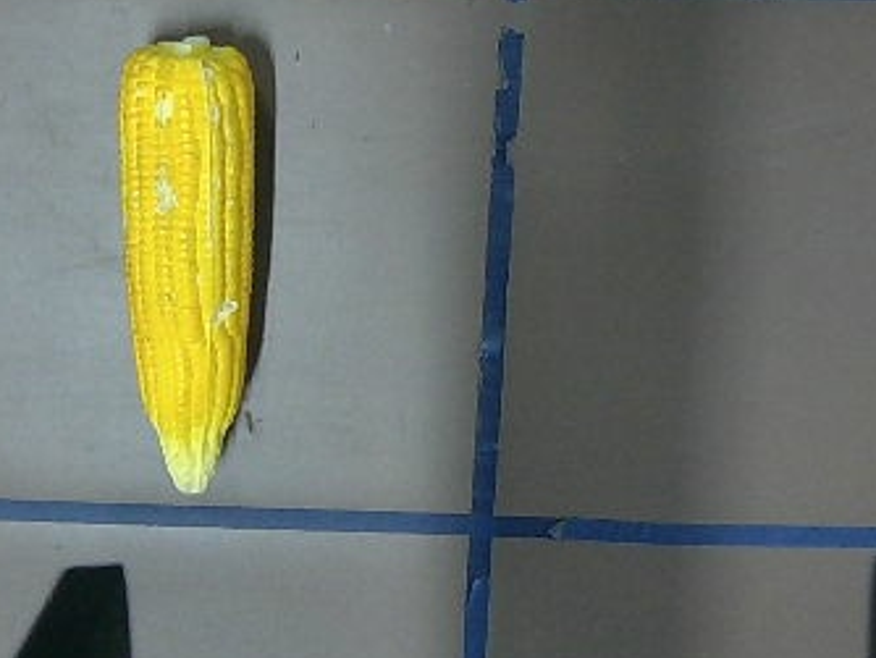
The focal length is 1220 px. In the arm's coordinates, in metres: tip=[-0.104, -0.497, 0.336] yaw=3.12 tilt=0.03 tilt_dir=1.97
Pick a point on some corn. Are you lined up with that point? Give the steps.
Corn: pixel (187, 90)
Going straight down, the gripper lands at: (420, 174)
Gap right in the picture ≈ -0.085 m
Gap up in the picture ≈ 0.041 m
Picture right, in the arm's axes = (cos(yaw), sin(yaw)) = (cos(3.12), sin(3.12)) = (-1.000, 0.022)
Picture up, in the arm's axes = (-sin(yaw), cos(yaw)) = (-0.022, -1.000)
Move = gap right × picture right + gap up × picture up = -0.085 × (-1.000, 0.022) + 0.041 × (-0.022, -1.000) = (0.084, -0.043) m
Goal = tip + move = (-0.104, -0.497) + (0.084, -0.043) = (-0.020, -0.540) m
Distance to move = √(0.084² + (-0.043)²) = 0.094 m
Lined up (within 0.02 m)? 0.094 ≥ 0.02, so no
